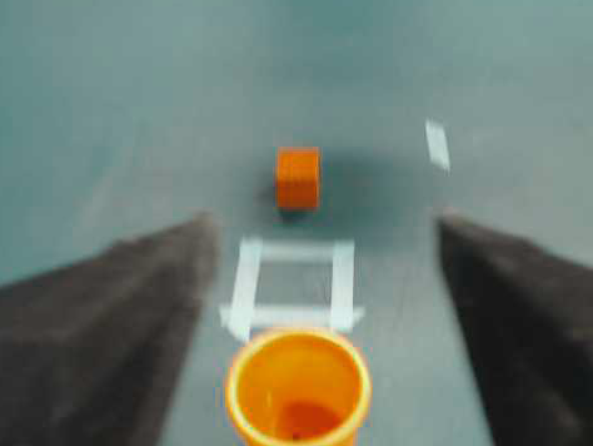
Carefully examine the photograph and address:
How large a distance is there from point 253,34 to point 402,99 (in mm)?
142

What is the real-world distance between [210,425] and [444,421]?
0.108m

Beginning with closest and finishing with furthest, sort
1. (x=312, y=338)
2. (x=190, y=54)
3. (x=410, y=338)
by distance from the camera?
1. (x=312, y=338)
2. (x=410, y=338)
3. (x=190, y=54)

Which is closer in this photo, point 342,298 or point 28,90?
point 342,298

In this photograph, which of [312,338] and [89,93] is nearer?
[312,338]

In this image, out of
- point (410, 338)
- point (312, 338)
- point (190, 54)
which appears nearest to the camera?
point (312, 338)

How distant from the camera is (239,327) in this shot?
41.3 cm

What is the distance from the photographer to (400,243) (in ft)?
1.495

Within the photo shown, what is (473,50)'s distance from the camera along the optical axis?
1.978 feet

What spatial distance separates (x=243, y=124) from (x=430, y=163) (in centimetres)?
13.0

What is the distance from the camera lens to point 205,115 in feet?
1.799

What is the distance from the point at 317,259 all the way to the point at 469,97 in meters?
0.191

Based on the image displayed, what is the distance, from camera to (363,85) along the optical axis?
1.876ft

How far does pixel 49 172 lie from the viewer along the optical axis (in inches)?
20.04

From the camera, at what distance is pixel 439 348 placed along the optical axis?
0.401 m

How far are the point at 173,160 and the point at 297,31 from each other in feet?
0.583

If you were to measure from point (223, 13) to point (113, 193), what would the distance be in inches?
8.94

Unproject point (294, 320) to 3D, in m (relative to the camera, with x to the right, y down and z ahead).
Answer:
(-0.001, 0.051, 0.417)

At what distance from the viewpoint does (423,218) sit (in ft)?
1.544

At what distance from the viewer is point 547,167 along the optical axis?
0.502m

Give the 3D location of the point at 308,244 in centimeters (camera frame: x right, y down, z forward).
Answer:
(0.7, 1.3, 45.6)

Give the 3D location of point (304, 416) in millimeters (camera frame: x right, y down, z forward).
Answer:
(4, 89, 370)

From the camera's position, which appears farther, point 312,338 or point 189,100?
point 189,100
